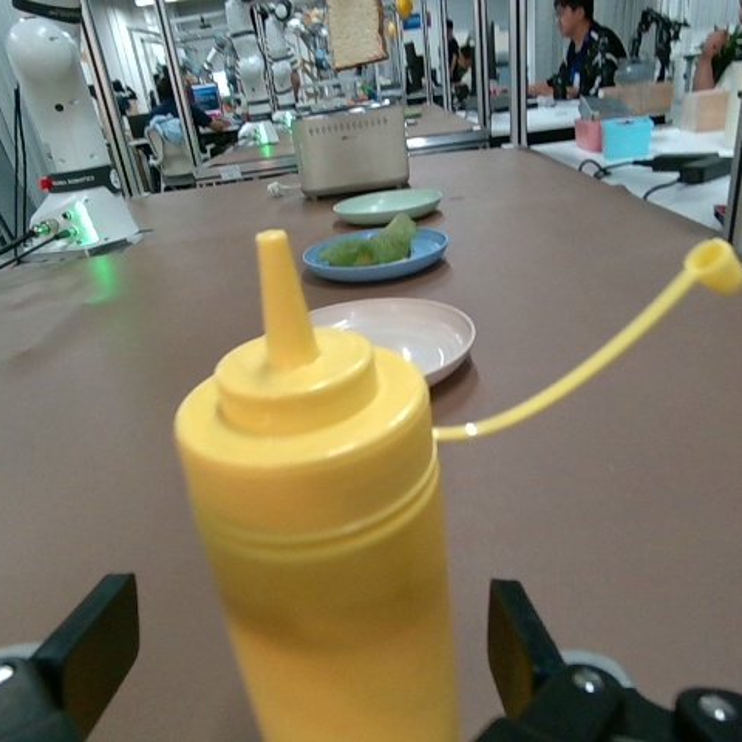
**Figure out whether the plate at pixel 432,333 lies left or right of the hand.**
Pretty sure it's right.

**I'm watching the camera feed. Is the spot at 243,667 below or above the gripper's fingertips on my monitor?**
In the image, the spot at 243,667 is below the gripper's fingertips.

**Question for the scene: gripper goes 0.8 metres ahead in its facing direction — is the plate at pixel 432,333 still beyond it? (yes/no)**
no

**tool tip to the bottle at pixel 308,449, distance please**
Looks like 6.2 centimetres.

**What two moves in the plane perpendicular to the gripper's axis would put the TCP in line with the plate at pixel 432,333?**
The gripper should go 8.4 centimetres right and 5.1 centimetres up.

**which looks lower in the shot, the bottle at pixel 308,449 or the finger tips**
The finger tips are lower in the shot.

